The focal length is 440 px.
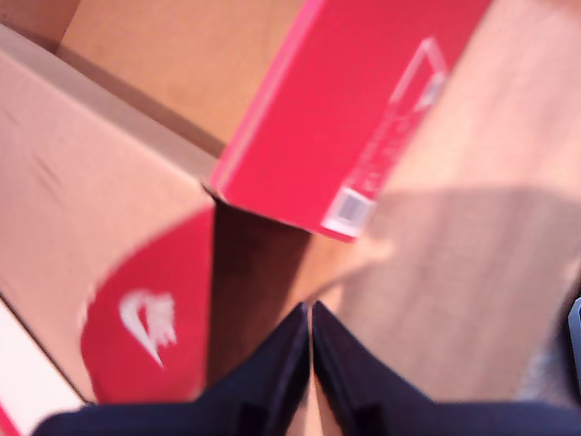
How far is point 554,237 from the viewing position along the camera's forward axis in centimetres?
17.8

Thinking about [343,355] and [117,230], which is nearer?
[343,355]

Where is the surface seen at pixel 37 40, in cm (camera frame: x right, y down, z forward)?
(-21.2, -14.9, 37.8)

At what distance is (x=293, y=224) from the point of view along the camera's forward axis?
6.47 inches

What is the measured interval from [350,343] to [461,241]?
0.372 feet

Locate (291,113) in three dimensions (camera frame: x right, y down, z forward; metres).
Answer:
(0.000, -0.032, 0.136)

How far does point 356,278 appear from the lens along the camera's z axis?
0.706 ft

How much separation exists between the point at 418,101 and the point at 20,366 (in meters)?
0.28

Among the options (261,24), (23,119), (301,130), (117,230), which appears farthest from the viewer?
(261,24)

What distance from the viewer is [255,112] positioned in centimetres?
12.8

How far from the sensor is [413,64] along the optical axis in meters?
0.18

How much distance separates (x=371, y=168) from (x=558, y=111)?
8.1cm

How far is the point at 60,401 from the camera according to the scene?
0.879 ft

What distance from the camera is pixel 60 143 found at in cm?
18.7

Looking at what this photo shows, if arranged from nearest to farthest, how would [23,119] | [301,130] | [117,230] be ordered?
[301,130], [117,230], [23,119]

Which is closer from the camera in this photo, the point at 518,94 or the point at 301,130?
the point at 301,130

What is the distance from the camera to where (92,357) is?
0.368 feet

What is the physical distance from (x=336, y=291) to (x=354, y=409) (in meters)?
0.15

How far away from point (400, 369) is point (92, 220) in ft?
0.49

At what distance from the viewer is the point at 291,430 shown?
0.10 metres

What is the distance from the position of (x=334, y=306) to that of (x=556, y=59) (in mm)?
148

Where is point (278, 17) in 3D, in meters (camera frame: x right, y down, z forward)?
(-0.007, -0.121, 0.268)

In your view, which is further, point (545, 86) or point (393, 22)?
point (545, 86)
